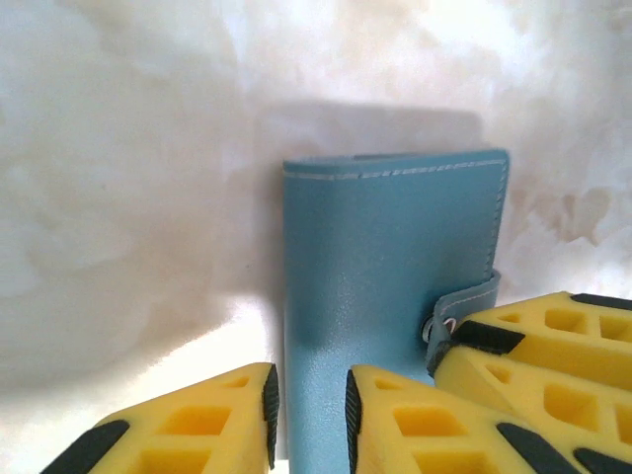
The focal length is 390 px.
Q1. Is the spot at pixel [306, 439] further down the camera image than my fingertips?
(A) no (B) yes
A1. (B)

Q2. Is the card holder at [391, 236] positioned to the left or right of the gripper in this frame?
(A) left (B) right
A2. (B)

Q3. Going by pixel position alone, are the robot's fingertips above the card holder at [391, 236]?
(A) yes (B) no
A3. (B)

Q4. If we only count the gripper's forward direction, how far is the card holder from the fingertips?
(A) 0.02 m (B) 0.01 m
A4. (A)

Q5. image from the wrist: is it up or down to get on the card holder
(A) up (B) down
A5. (A)

